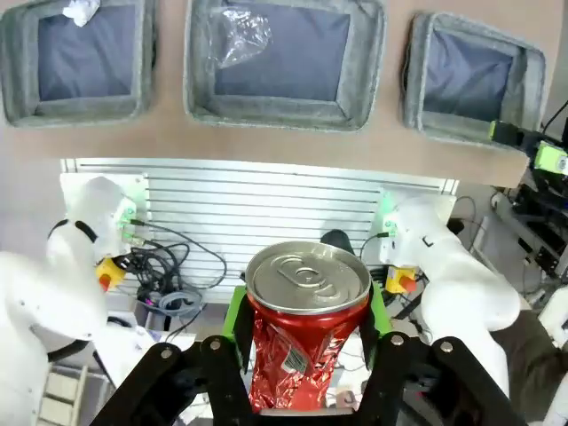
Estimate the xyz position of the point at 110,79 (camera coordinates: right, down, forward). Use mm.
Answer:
(-302, -237, 457)

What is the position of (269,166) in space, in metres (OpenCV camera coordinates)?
(-0.040, -0.119, 0.734)

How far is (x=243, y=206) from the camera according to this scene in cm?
78.0

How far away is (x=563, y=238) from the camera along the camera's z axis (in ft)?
4.386

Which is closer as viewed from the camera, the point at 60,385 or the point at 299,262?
the point at 299,262

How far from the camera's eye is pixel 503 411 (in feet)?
0.219

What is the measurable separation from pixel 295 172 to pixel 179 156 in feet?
0.952

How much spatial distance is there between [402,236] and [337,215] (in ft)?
0.575

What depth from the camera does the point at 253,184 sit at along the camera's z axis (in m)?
0.752

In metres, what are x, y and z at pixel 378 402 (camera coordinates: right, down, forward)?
(0.027, 0.054, 0.081)

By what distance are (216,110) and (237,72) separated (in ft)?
0.237

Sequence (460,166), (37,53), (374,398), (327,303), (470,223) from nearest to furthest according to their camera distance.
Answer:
(374,398) → (327,303) → (37,53) → (460,166) → (470,223)

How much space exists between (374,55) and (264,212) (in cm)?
46.8

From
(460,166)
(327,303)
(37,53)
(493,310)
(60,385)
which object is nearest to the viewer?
(327,303)

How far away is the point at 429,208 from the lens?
0.782m

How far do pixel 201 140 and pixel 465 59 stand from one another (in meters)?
0.515

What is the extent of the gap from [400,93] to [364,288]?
50.9cm

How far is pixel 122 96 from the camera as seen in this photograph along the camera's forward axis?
0.475 metres

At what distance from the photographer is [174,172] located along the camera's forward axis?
2.352 feet

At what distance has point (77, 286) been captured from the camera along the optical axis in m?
0.452

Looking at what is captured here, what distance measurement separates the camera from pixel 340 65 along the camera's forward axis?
491mm

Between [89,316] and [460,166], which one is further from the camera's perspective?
[460,166]
